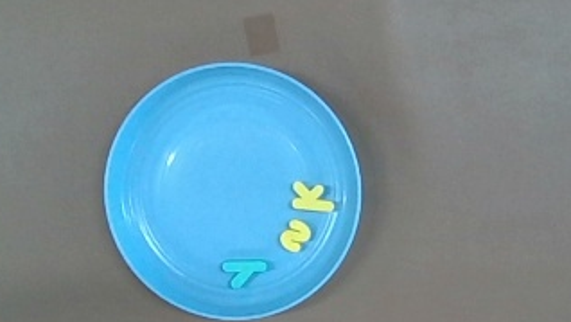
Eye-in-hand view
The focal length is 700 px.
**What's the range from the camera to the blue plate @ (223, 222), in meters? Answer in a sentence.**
The distance between the lens and the blue plate @ (223, 222) is 0.557 meters.

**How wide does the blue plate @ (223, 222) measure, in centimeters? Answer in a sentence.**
The real width of the blue plate @ (223, 222) is roughly 19.7 centimeters.

